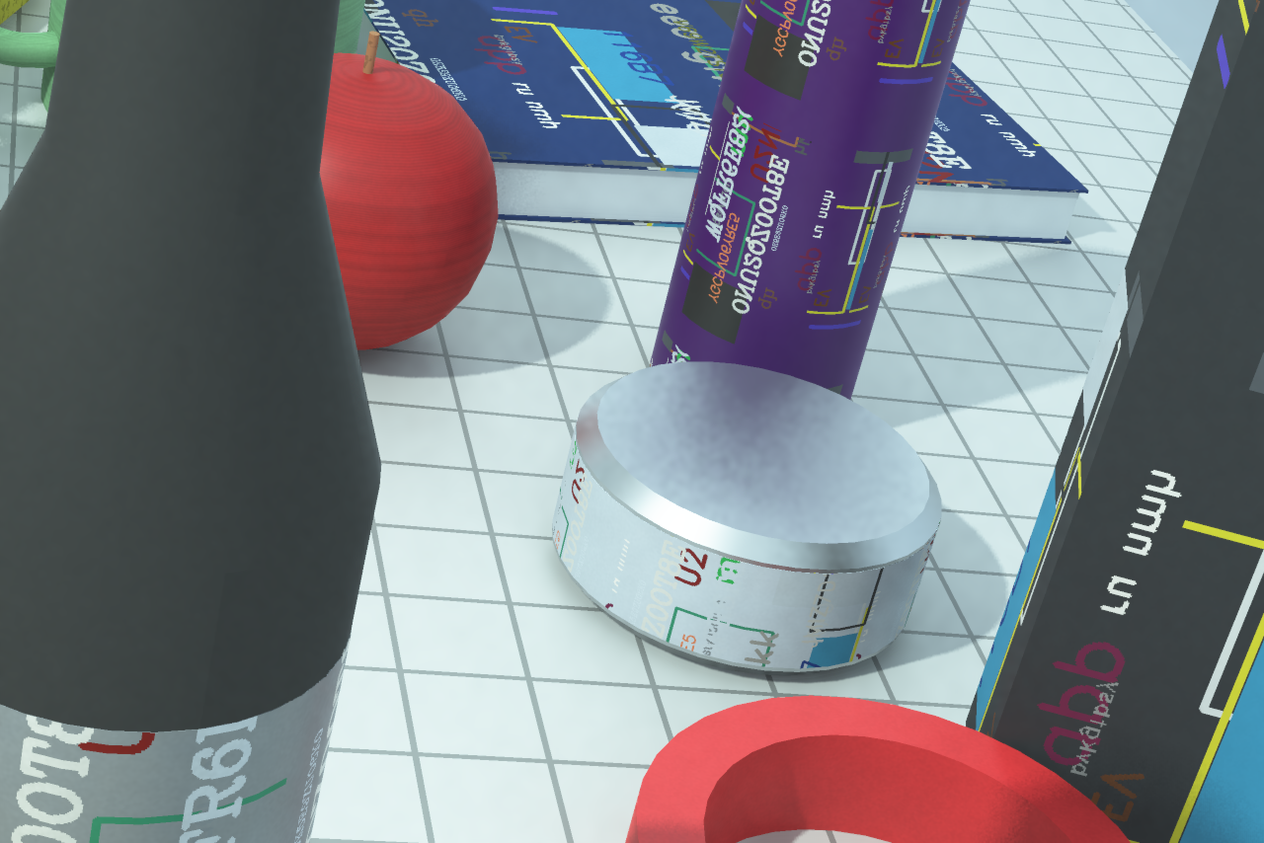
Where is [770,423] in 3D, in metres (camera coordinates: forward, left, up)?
(0.570, -0.032, -0.001)

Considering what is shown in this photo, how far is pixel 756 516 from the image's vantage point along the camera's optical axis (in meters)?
0.533

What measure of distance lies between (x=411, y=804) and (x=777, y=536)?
10.1 centimetres

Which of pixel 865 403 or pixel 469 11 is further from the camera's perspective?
pixel 469 11

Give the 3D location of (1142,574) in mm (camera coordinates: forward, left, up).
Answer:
(477, -98, -29)

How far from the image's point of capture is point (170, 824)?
1.002ft

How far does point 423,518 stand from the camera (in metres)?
0.569

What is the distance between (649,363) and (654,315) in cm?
2.9

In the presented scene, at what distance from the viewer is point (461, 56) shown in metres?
0.768

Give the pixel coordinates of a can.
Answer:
(745, 517)

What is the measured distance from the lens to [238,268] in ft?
0.924

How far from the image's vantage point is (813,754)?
0.489m

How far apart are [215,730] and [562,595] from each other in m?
0.256

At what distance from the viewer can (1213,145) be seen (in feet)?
1.431

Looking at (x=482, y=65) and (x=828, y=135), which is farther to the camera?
(x=482, y=65)

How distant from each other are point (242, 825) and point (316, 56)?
0.325 feet

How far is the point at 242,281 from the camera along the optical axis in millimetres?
282

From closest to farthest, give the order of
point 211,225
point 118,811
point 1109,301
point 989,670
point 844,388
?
point 211,225, point 118,811, point 989,670, point 844,388, point 1109,301
